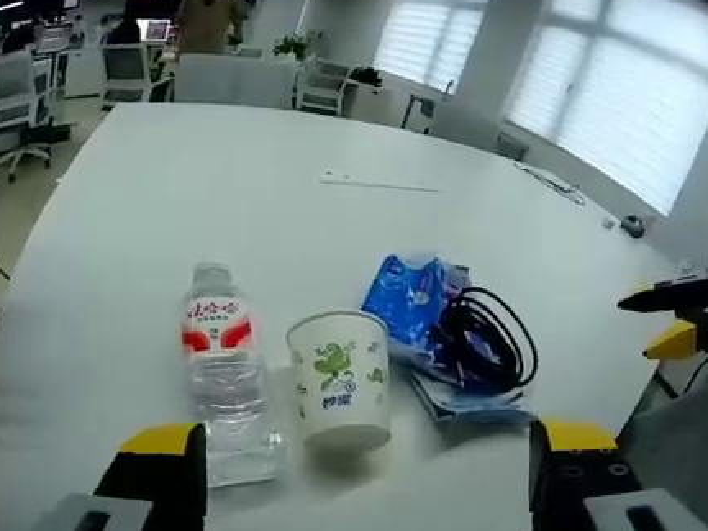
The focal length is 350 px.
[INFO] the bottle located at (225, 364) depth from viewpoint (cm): 17.9
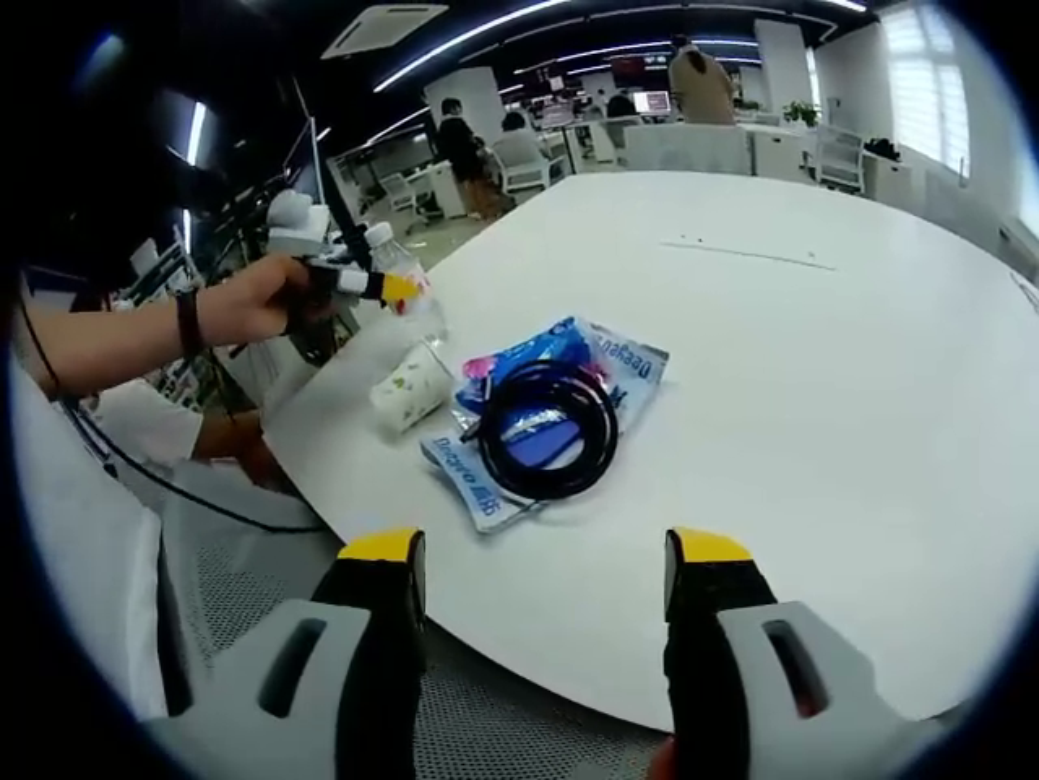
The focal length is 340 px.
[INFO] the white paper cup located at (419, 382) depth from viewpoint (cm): 31.6
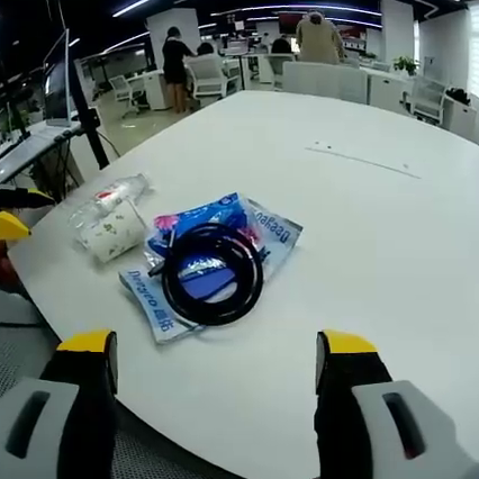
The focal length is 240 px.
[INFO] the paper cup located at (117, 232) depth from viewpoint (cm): 29.7
